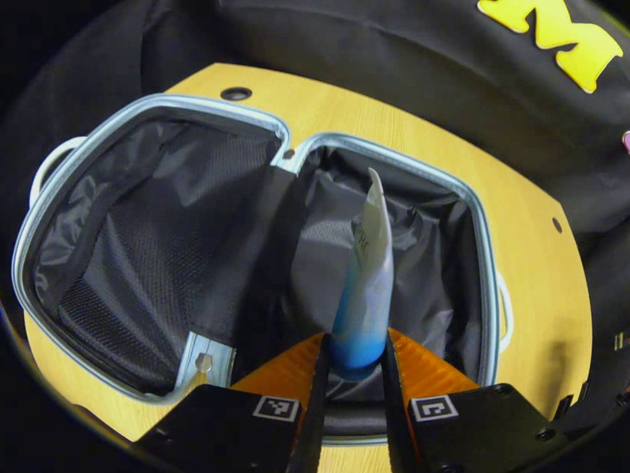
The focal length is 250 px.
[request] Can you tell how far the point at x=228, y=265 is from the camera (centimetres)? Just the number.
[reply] 14.8
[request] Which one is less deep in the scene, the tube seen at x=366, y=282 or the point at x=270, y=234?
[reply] tube seen at x=366, y=282
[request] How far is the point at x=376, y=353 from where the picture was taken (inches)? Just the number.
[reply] 4.3
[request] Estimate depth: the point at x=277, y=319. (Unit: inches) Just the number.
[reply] 7.4
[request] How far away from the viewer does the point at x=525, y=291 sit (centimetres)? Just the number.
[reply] 28.5
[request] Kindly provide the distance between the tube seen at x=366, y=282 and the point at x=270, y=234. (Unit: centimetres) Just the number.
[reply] 9.5
